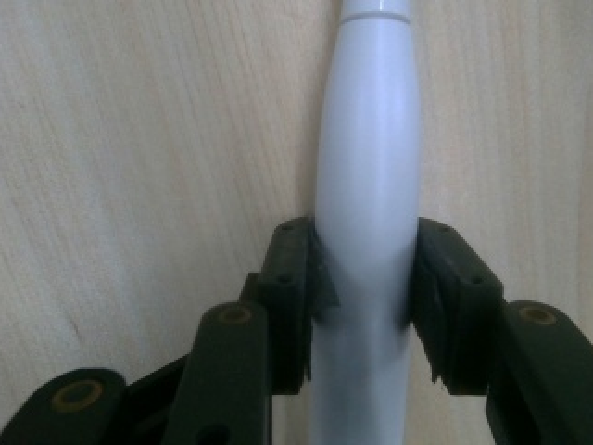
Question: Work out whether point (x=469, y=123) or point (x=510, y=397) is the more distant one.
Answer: point (x=469, y=123)

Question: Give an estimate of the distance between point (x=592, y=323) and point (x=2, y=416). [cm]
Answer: 19.1

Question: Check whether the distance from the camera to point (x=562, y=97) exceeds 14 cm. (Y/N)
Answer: N.

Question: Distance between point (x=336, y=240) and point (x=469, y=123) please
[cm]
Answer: 5.7

